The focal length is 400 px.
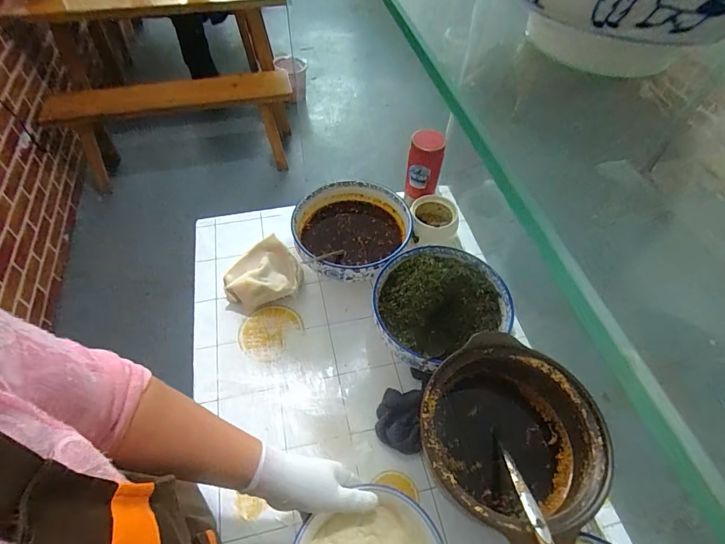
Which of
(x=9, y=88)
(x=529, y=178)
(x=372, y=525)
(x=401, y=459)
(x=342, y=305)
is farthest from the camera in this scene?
(x=9, y=88)

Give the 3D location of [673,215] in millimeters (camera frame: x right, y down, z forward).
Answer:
(579, -104, 751)

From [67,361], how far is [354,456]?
0.435 meters

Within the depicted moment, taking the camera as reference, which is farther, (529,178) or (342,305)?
(529,178)

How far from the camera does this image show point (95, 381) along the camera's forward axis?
0.338 m

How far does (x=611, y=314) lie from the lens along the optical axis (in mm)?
875

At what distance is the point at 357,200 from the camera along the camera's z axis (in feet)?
2.786

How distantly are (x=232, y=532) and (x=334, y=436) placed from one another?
185mm

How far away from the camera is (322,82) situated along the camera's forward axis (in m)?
2.342

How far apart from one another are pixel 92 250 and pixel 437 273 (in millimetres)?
1672

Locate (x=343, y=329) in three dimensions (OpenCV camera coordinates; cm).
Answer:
(-3.4, 10.5, 73.8)

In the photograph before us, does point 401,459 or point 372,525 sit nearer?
point 372,525

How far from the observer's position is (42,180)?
1.632 m

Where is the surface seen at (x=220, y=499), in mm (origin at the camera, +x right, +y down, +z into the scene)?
(-199, 319, 564)

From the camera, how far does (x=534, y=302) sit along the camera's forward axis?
89.0 centimetres

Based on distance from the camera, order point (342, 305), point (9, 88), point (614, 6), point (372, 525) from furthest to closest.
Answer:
point (9, 88), point (342, 305), point (372, 525), point (614, 6)

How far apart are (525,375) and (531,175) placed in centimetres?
44.9

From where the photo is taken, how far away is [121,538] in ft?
0.749

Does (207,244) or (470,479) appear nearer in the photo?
(470,479)

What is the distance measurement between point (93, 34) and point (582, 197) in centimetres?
229.6

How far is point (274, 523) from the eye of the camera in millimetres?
558

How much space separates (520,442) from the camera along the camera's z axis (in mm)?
565

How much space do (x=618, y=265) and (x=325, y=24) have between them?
2.280 m
